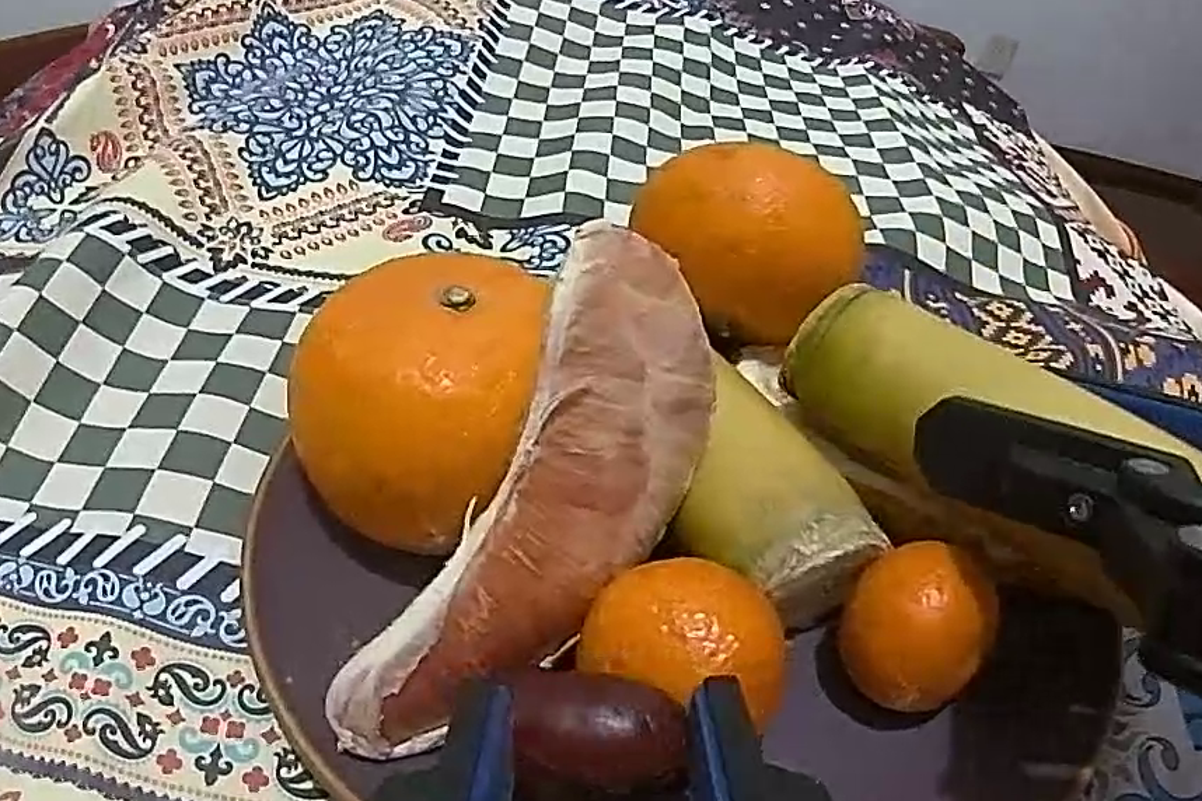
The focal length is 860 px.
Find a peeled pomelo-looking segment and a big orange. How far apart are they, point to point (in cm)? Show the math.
Peeled pomelo-looking segment: at (611, 440), depth ~ 14.9 cm
Big orange: at (416, 364), depth ~ 15.4 cm
Offset across the image ~ 3.8 cm
Depth offset = 15.4 - 14.9 = 0.5 cm
Straight-line distance = sqrt(offset across the image**2 + depth offset**2) = sqrt(3.8**2 + 0.5**2) = 3.8 cm
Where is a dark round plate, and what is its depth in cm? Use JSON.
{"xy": [961, 787], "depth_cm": 14.6}
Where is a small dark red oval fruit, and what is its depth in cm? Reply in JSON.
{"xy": [596, 744], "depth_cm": 11.6}
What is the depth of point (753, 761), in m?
0.097
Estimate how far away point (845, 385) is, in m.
0.172
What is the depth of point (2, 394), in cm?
17.6
